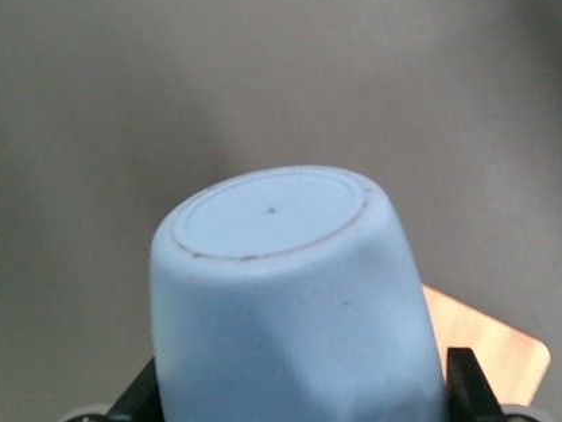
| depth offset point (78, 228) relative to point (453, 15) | 7.5 cm |
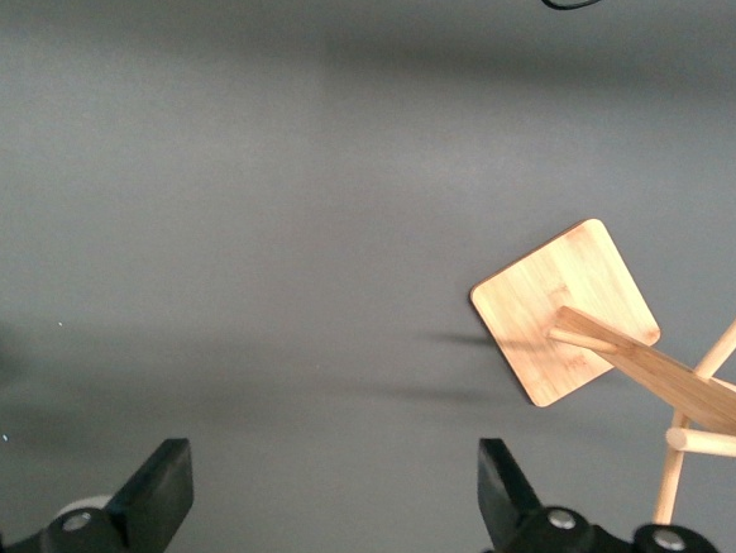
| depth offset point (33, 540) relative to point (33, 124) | -40.4 cm |
